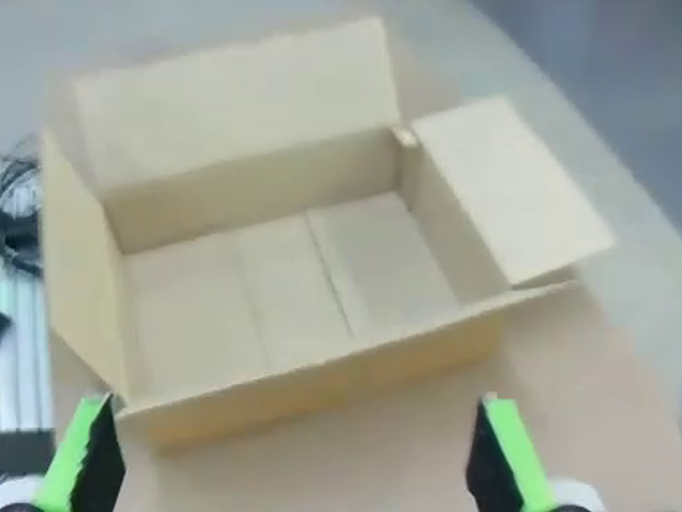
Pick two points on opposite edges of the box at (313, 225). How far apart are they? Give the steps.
Actual size ≈ 37.7 cm
Edge pixels: (271, 36), (352, 399)
Size in pixels = √((352 - 271)² + (399 - 36)²) = 372 px
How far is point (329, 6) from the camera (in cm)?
263.1
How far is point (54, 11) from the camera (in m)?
2.792
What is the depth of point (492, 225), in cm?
59.6
